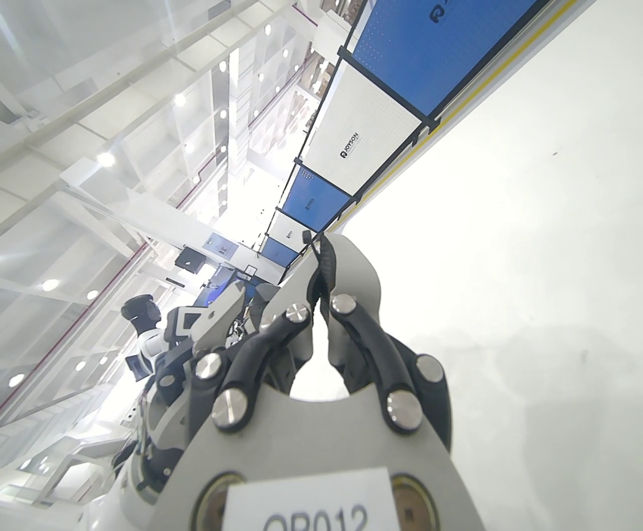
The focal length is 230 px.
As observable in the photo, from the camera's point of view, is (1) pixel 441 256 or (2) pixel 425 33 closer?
(1) pixel 441 256

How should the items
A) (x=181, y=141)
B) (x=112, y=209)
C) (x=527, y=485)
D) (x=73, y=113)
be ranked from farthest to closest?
(x=181, y=141) → (x=112, y=209) → (x=73, y=113) → (x=527, y=485)

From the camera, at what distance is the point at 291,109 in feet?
18.000

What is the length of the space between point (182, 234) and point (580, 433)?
13.522ft

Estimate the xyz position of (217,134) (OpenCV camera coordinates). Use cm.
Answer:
(-249.5, -240.8, 467.7)

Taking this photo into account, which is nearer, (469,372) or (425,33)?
(469,372)

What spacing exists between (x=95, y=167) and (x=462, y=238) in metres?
3.805

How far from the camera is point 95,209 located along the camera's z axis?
2915mm

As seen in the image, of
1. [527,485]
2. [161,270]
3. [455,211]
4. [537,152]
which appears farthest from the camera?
[161,270]

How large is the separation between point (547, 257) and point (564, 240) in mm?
16

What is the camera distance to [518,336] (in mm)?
159

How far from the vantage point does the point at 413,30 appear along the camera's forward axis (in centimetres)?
122.1

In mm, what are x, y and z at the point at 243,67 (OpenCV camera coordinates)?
(-1722, -3377, 4169)

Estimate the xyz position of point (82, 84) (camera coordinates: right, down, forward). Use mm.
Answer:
(-2897, -1878, 2528)

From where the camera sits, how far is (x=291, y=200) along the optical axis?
289.9 cm

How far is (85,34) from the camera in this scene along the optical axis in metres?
2.330

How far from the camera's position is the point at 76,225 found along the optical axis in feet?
10.484

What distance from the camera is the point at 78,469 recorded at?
10.289 ft

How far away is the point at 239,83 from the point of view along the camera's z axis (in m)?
4.272

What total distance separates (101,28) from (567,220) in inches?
168.74

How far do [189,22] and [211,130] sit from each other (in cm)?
155.0

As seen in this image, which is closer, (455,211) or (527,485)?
(527,485)

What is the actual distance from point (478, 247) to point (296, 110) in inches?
252.35
